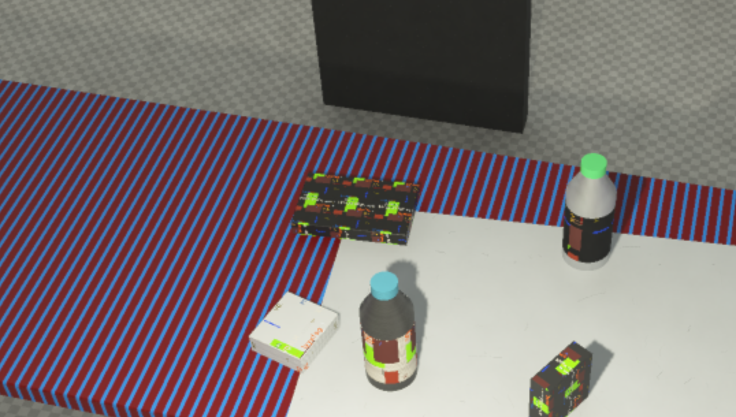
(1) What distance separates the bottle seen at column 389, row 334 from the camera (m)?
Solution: 1.38 m
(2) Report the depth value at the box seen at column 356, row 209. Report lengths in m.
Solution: 1.63 m
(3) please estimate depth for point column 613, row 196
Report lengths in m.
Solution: 1.49 m
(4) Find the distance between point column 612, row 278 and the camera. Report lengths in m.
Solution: 1.55 m
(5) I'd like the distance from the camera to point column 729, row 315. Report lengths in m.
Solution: 1.50 m
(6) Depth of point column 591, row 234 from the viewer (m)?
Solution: 1.51 m
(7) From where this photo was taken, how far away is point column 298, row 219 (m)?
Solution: 1.63 m
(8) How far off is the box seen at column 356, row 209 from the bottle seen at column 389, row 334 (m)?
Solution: 0.29 m
